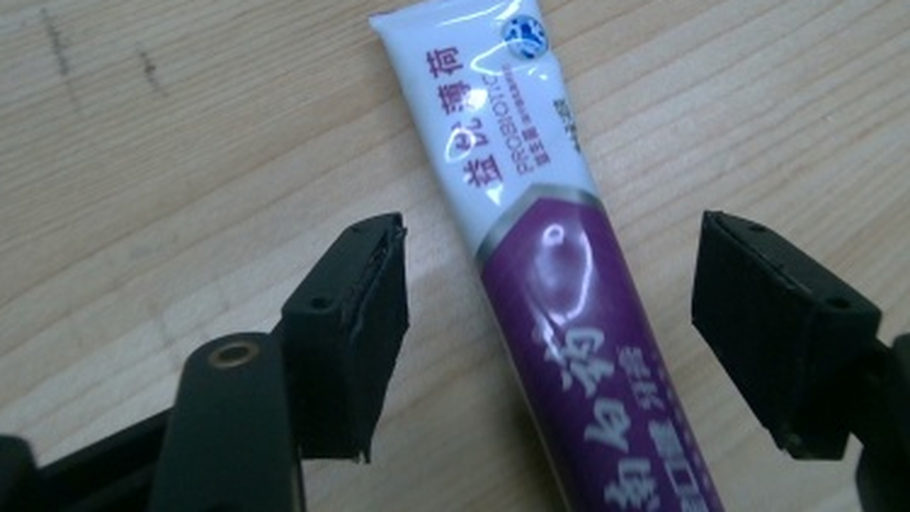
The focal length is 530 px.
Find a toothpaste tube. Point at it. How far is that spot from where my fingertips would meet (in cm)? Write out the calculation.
Where the fingertips would meet: pixel (540, 256), depth ≈ 11.4 cm
Toothpaste tube: pixel (474, 61), depth ≈ 13.3 cm
Ahead = object depth − fingertip depth = 13.3 − 11.4 = 1.9 cm
Right of the fingertips ≈ -1.5 cm
Down from the fingertips ≈ -4.8 cm
Distance = √(ahead² + right² + down²) = √(1.9² + (-1.5)² + (-4.8)²) = 5.4 cm
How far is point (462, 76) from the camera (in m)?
0.131
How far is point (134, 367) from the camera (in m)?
0.129
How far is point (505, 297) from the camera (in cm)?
11.5
